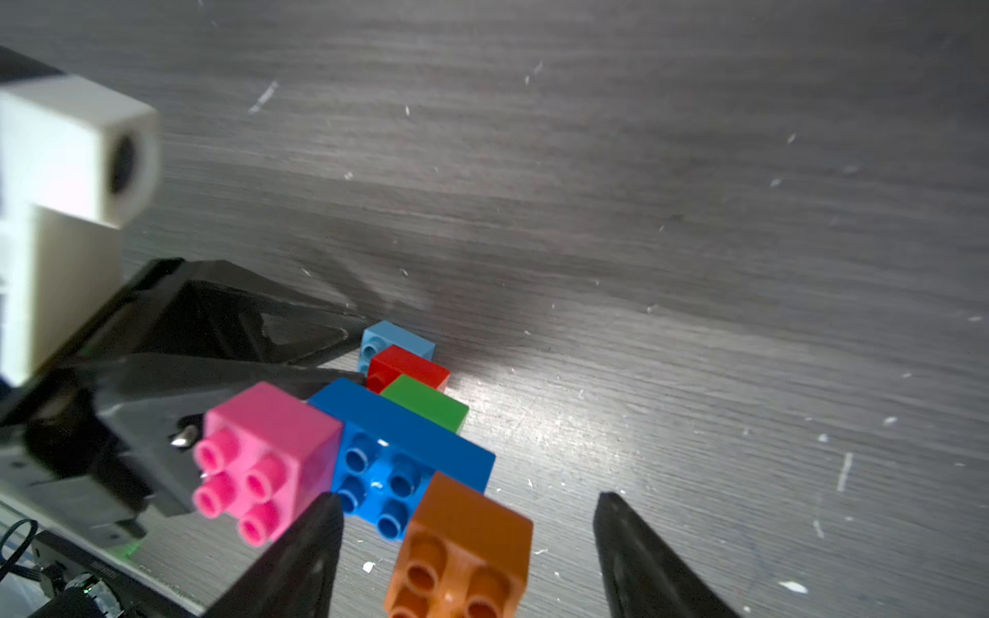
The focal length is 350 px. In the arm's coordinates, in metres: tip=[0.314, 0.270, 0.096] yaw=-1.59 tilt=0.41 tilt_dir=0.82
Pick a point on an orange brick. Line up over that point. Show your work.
Orange brick: at (461, 567)
Going straight down, the gripper lands at: (483, 508)
Gap right in the image ≈ -0.001 m
Gap up in the image ≈ -0.005 m
Image right, in the arm's axes = (cos(yaw), sin(yaw)) = (cos(-1.59), sin(-1.59)) = (-0.019, -1.000)
Image up, in the arm's axes = (-sin(yaw), cos(yaw)) = (1.000, -0.019)
Move = gap right × image right + gap up × image up = -0.001 × (-0.019, -1.000) + (-0.005) × (1.000, -0.019) = (-0.005, 0.001) m
New position = tip + move = (0.314, 0.270) + (-0.005, 0.001) = (0.309, 0.271) m
Length of the move = √((-0.005)² + 0.001²) = 0.005 m
Lined up before the move (within 0.02 m)? 0.005 < 0.02, so yes
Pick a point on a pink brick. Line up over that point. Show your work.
Pink brick: at (266, 451)
Going straight down, the gripper lands at: (483, 508)
Gap right in the image ≈ -0.054 m
Gap up in the image ≈ 0.016 m
Image right, in the arm's axes = (cos(yaw), sin(yaw)) = (cos(-1.59), sin(-1.59)) = (-0.019, -1.000)
Image up, in the arm's axes = (-sin(yaw), cos(yaw)) = (1.000, -0.019)
Move = gap right × image right + gap up × image up = -0.054 × (-0.019, -1.000) + 0.016 × (1.000, -0.019) = (0.017, 0.054) m
New position = tip + move = (0.314, 0.270) + (0.017, 0.054) = (0.331, 0.324) m
Length of the move = √(0.017² + 0.054²) = 0.057 m
Lined up before the move (within 0.02 m)? 0.057 ≥ 0.02, so no
